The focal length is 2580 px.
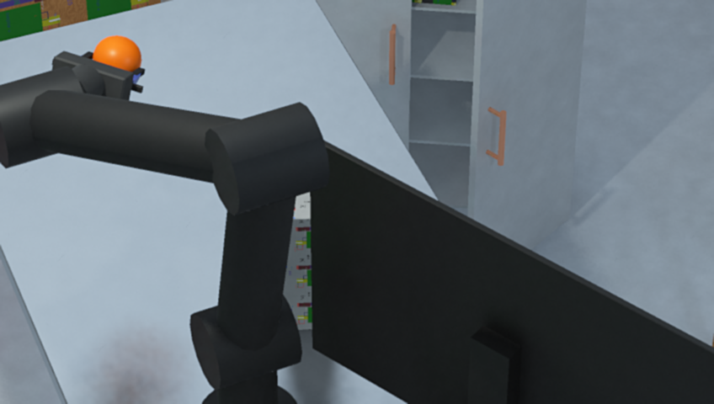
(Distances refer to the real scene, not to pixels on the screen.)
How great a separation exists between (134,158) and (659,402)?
0.65 metres

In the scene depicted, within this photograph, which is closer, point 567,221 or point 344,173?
point 344,173

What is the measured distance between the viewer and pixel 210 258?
345.8cm

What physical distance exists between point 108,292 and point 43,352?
0.423ft

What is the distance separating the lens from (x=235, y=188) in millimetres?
2761

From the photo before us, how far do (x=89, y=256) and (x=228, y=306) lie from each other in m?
0.51

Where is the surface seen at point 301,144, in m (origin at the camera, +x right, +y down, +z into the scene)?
(-0.059, -0.062, 2.770)

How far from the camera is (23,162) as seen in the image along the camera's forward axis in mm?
3082

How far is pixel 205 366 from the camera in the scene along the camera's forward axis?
10.225 feet

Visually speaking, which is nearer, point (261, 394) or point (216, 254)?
point (261, 394)

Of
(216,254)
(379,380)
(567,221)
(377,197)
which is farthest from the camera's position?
(567,221)

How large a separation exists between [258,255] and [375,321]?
26.9 centimetres

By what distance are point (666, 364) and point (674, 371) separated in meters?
0.01

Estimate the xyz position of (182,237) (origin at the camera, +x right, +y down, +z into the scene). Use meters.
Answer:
(-0.236, 0.048, 3.488)

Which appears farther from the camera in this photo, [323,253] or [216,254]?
[216,254]

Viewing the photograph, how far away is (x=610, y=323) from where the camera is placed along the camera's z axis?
282.8 centimetres

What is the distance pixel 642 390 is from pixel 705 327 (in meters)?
1.73

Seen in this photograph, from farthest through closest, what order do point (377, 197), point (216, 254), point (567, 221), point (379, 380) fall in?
1. point (567, 221)
2. point (216, 254)
3. point (379, 380)
4. point (377, 197)

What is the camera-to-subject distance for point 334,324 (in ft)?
10.42

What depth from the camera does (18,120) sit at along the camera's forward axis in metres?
3.04

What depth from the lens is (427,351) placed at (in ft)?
10.11

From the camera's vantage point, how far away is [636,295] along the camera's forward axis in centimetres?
461.5

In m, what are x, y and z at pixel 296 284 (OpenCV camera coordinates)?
(-0.077, 0.106, 3.304)
